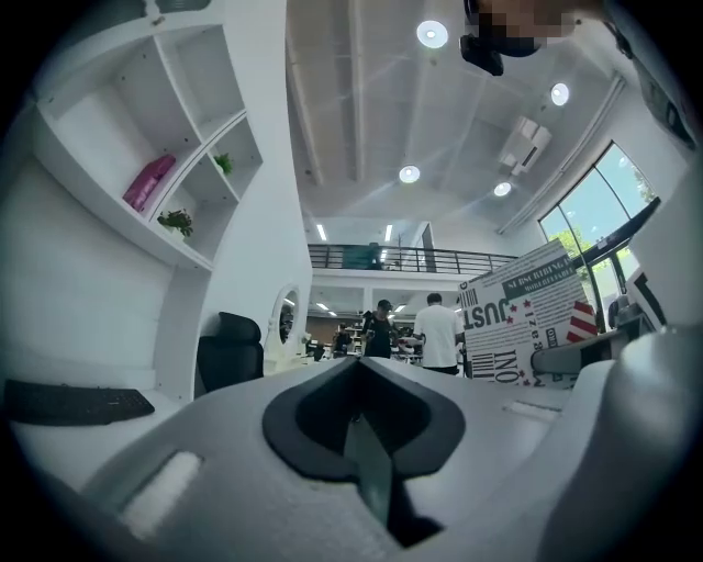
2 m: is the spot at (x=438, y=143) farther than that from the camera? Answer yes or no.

Yes

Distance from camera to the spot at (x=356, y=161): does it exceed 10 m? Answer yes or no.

No

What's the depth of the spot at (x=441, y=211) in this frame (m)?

4.98 m

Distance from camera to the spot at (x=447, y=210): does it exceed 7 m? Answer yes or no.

No

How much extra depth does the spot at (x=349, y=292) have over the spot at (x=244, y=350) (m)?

3.58 m

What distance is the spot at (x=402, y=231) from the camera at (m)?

5.43 m

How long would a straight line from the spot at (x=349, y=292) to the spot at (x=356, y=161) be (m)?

3.80 m

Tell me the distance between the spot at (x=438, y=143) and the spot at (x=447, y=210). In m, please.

2.19 m

